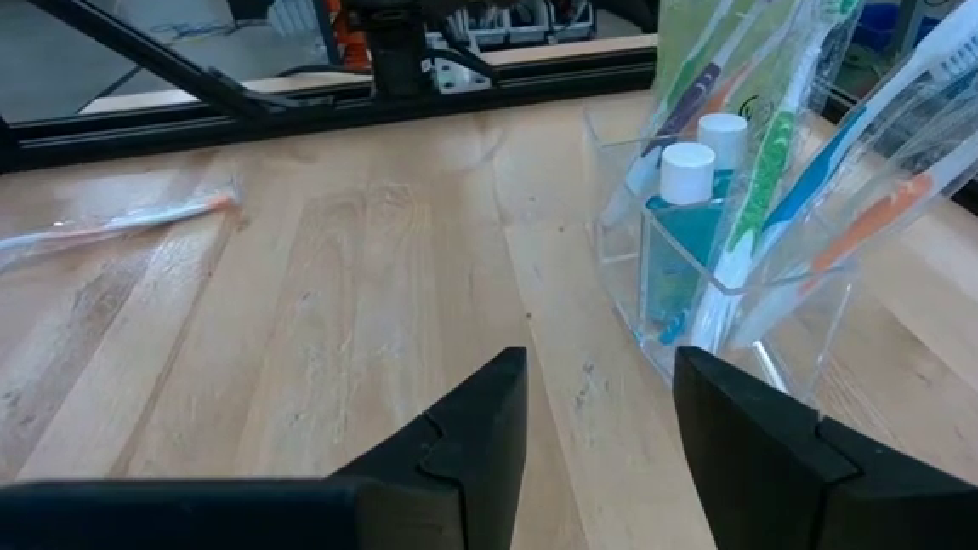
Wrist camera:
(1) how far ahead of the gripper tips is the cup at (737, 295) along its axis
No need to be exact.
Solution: 11 cm
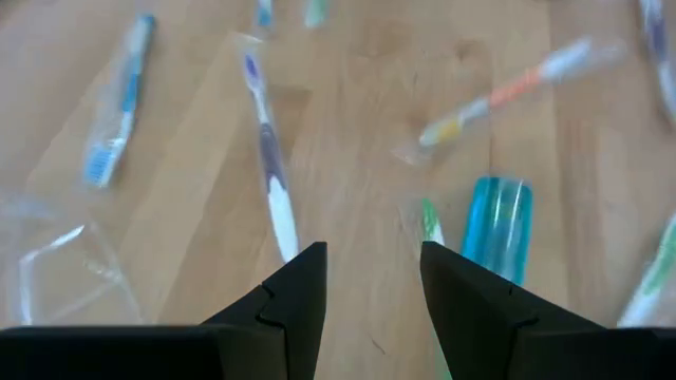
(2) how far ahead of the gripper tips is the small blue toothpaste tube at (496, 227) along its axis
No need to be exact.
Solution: 8 cm
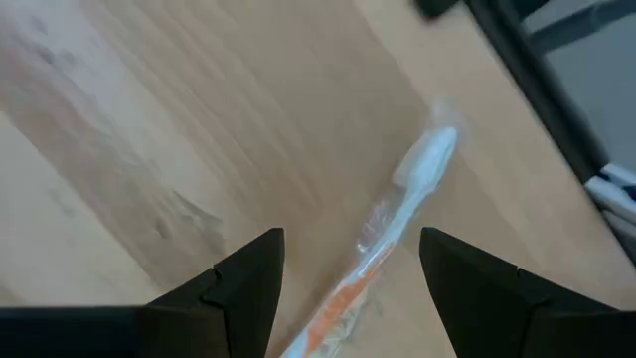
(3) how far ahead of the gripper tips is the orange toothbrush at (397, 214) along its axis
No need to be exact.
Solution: 3 cm
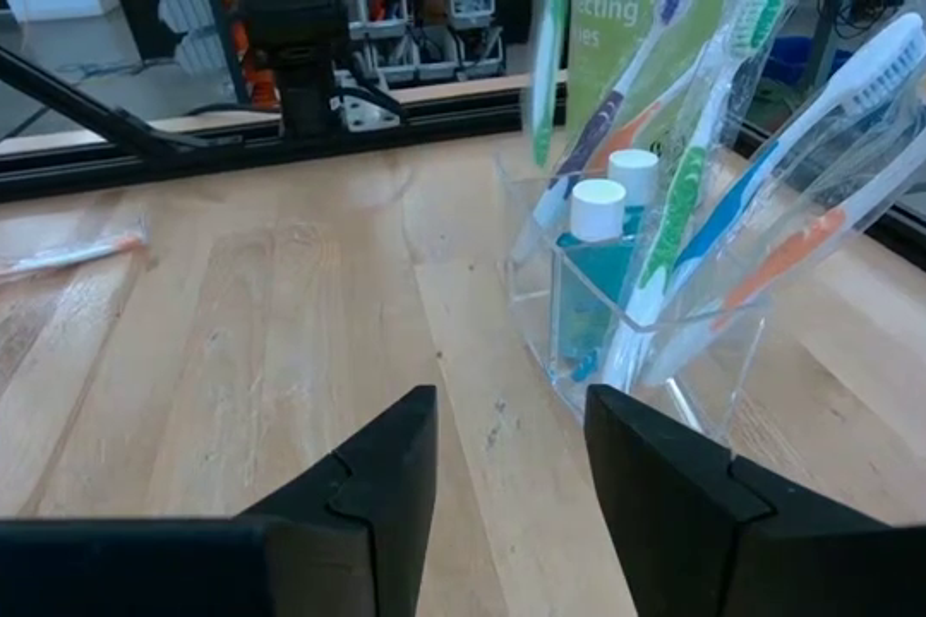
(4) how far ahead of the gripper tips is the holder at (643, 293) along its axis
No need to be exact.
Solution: 13 cm
